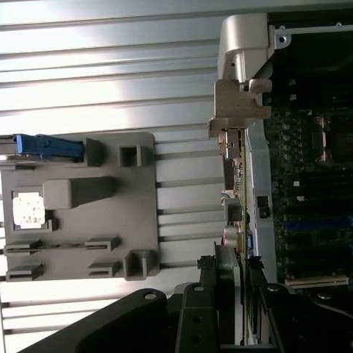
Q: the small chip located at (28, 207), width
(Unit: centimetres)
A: 4.5 cm.
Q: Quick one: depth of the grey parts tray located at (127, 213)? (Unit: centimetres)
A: 41.6 cm.
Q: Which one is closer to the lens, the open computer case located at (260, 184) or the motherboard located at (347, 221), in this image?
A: The open computer case.
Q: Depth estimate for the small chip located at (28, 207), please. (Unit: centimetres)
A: 39.7 cm.
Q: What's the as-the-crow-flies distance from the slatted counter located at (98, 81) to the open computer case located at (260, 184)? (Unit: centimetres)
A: 29.9 cm.
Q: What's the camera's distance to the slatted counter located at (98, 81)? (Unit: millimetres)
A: 413 mm.
